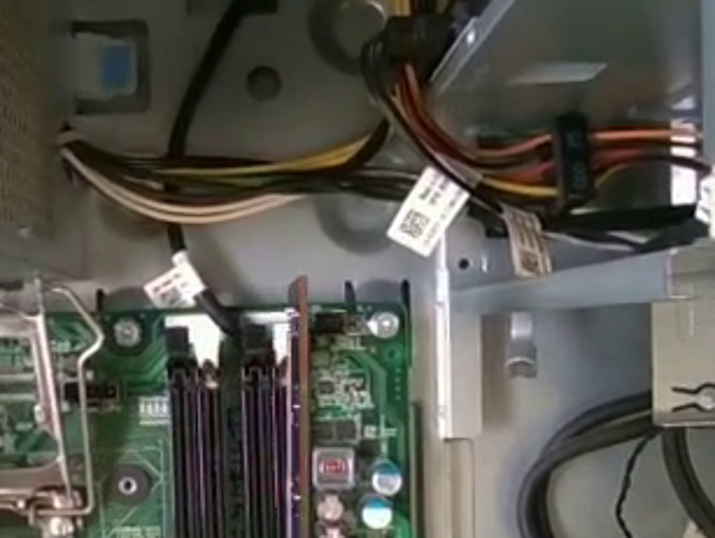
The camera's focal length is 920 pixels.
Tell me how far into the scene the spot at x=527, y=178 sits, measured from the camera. 24.4 cm or so.
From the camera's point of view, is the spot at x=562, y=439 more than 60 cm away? no
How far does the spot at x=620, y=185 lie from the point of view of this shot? 26.2 cm or so.
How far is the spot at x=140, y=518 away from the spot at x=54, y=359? Best guess: 5.3 cm.
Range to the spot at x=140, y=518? Approximately 24.9 cm.
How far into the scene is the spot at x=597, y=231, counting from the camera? 24.8 cm or so.
